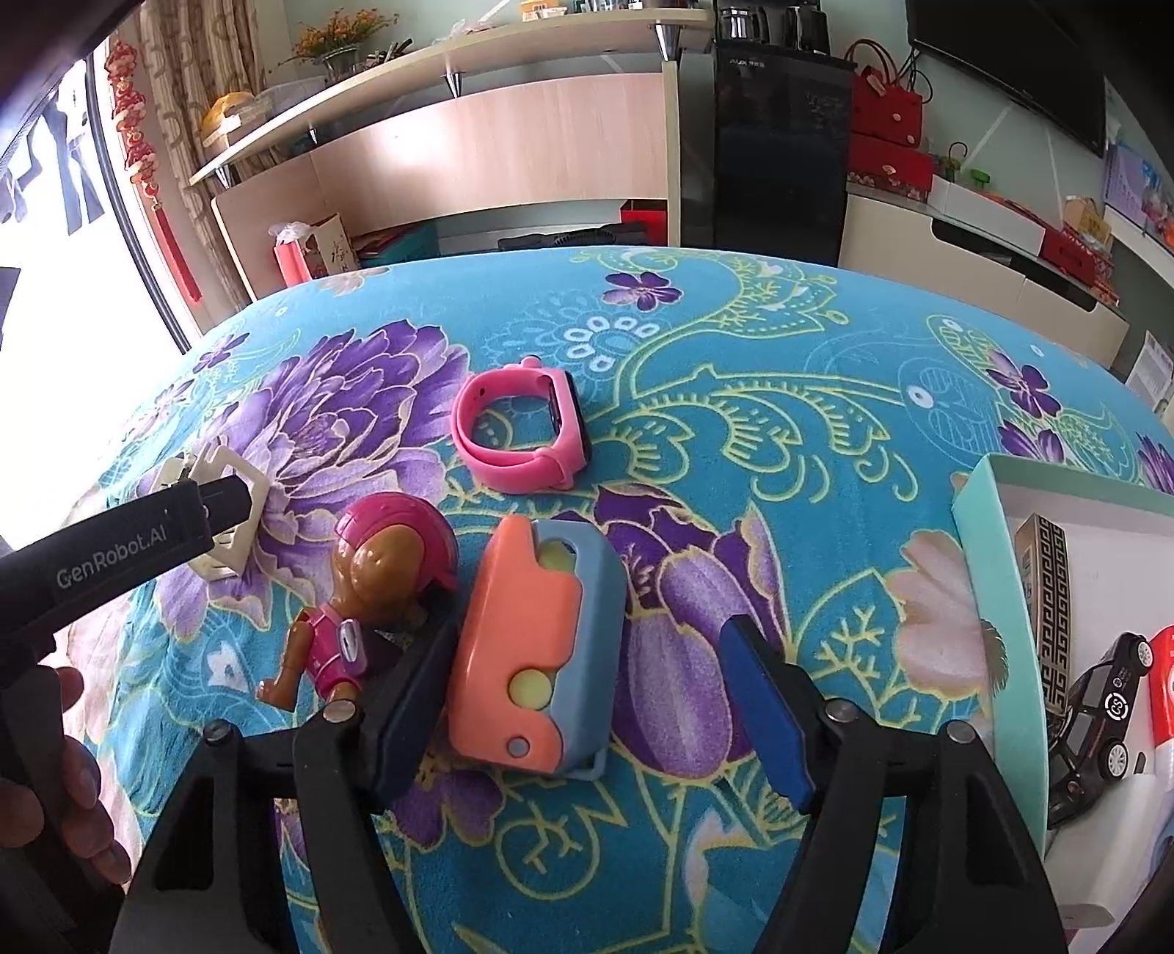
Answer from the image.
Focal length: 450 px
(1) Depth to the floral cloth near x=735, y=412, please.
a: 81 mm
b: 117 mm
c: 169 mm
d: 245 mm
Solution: c
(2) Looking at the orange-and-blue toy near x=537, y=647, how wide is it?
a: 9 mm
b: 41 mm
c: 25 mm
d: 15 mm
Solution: b
